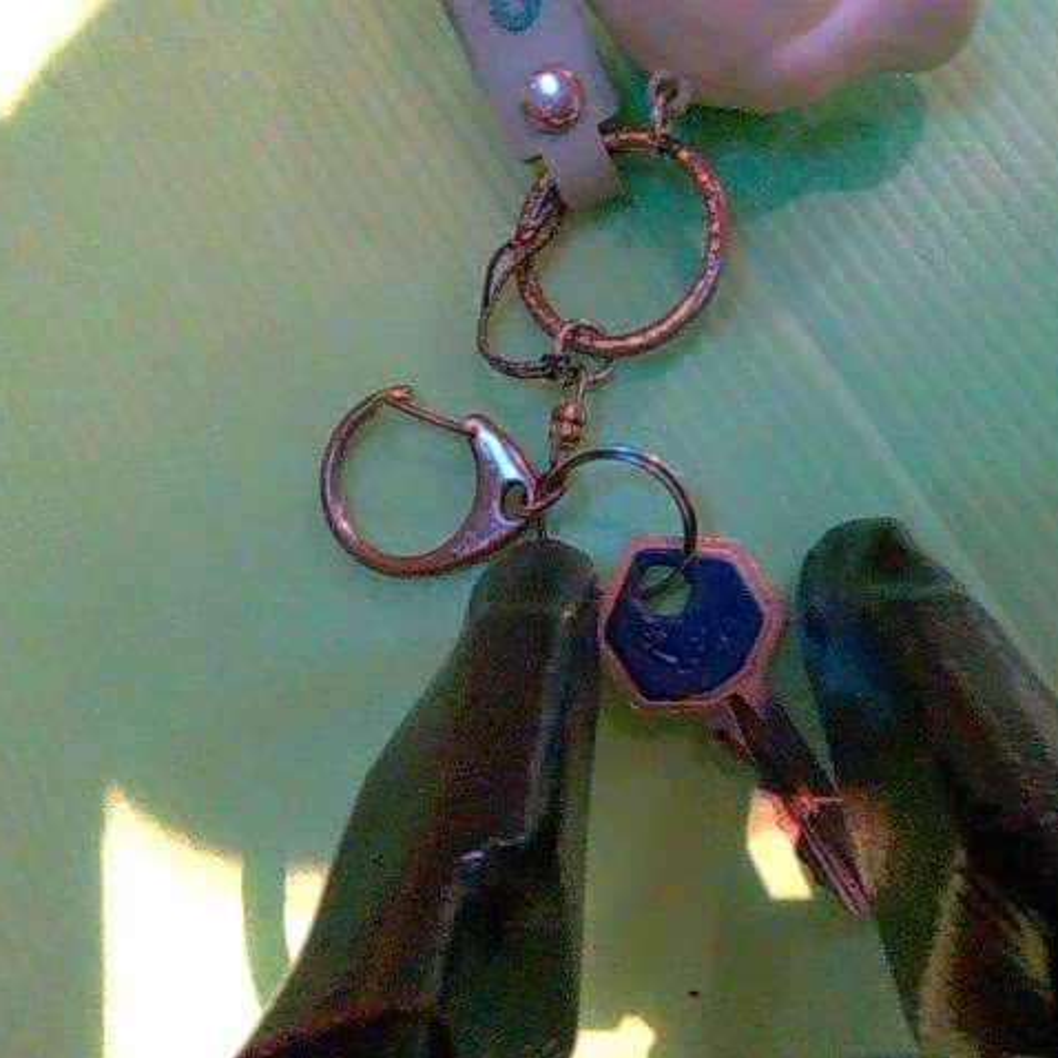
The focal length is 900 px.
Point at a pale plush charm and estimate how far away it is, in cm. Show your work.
Pixel: (751, 54)
Endpoints: (629, 55), (955, 55)
Apparent size = 955 - 629 = 326 px
Physical size ≈ 3.6 cm
Distance = focal length · physical size / apparent size = 900 · 3.6 / 326 = 9.9 cm
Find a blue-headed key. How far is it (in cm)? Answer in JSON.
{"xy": [698, 658], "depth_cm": 10.1}
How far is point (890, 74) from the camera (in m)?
0.11
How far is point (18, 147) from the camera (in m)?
0.13
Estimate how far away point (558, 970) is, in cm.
6.9
